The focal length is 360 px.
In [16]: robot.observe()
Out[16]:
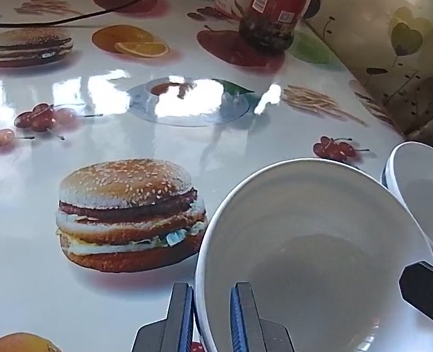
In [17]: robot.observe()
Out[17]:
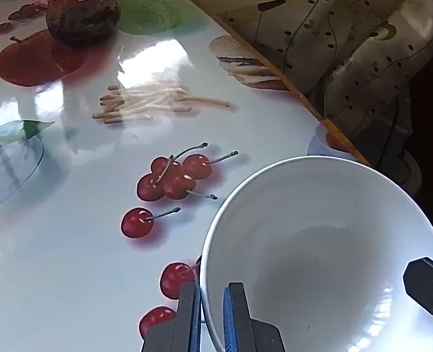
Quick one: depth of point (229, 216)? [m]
approx. 0.135 m
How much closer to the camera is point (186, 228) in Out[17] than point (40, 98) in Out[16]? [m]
0.064 m
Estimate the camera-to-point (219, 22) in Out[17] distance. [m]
approx. 0.320 m
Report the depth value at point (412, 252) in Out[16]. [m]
approx. 0.144 m
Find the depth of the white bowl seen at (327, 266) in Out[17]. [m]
approx. 0.151 m
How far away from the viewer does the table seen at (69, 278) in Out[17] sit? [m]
approx. 0.169 m
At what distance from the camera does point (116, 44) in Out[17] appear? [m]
approx. 0.280 m
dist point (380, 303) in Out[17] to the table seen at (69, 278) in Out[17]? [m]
approx. 0.153 m
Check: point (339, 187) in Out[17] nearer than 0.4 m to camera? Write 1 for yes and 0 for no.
1
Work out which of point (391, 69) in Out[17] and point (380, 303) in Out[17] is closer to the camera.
point (380, 303) in Out[17]
